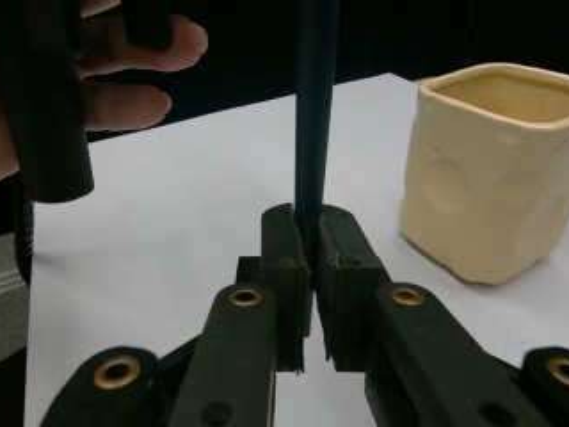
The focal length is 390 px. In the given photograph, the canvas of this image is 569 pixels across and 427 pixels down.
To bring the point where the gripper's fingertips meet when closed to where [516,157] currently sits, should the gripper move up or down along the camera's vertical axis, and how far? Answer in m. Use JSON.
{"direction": "up", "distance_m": 0.033}

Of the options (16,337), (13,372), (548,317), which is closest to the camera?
(548,317)

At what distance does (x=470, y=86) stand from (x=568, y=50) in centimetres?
151.3

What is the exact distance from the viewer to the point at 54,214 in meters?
0.333

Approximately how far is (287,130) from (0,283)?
4.067 ft

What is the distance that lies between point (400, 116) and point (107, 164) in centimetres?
33.9

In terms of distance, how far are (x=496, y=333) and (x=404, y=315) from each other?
18.6 cm

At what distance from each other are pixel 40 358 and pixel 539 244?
0.980ft

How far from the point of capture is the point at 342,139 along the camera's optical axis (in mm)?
423

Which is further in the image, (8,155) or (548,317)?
(548,317)

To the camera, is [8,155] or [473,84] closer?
[8,155]

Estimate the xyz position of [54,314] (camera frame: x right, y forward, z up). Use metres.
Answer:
(-0.148, 0.241, -0.064)

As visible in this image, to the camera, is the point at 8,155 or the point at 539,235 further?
the point at 539,235

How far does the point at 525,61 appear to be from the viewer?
1.358 m

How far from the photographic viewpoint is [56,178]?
0.439 ft

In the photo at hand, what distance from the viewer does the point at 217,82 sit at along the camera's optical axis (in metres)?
0.865

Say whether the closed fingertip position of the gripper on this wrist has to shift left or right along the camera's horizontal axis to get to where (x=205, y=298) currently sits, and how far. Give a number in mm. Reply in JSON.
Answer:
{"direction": "left", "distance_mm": 56}

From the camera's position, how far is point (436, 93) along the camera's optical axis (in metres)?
0.213

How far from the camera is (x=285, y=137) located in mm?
434

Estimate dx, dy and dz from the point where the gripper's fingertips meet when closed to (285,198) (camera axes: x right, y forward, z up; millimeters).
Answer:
(-4, 222, 19)

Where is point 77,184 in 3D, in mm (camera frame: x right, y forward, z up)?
(-76, 139, 11)

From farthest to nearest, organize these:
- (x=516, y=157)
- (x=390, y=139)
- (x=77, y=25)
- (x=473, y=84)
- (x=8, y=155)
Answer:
(x=390, y=139), (x=473, y=84), (x=516, y=157), (x=8, y=155), (x=77, y=25)

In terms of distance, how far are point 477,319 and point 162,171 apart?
302mm

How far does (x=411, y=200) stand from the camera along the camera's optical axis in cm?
25.3

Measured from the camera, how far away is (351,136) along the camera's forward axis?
16.83 inches

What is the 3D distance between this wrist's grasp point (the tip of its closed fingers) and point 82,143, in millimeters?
88

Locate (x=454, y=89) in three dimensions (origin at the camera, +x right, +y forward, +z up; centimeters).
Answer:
(10.5, 24.1, 7.6)
